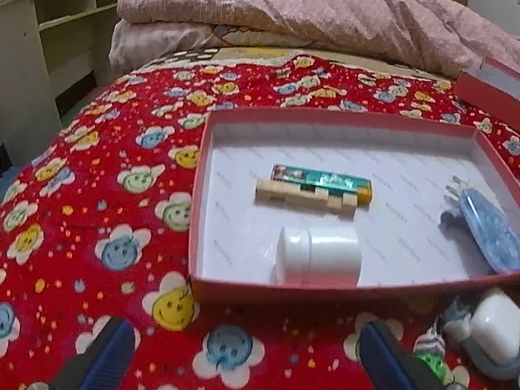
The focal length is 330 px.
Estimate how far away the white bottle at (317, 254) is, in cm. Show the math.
Real size ≈ 3.2 cm
Edges: (317, 227), (317, 286)
Size in the image = 286 − 227 = 59 px
Distance from the camera = focal length × real size / size in the image = 330 × 3.2 / 59 = 17.9 cm
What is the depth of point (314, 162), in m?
0.279
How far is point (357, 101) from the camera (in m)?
0.403
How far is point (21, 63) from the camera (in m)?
0.953
